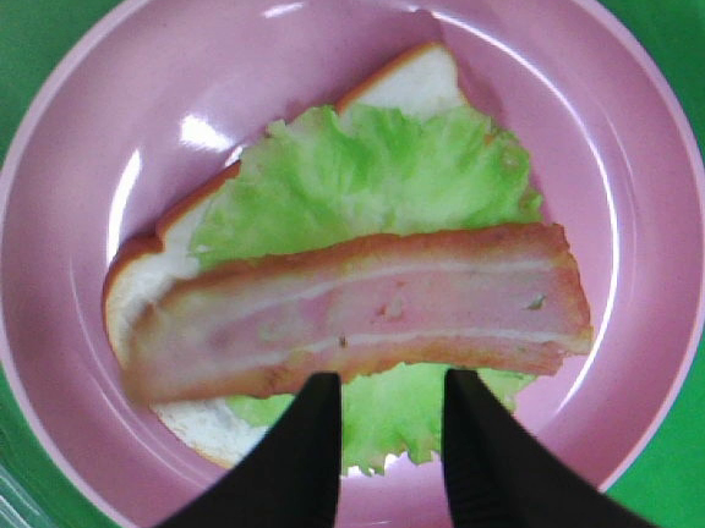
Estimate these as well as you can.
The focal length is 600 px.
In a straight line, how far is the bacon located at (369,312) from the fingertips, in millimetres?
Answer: Approximately 58 millimetres.
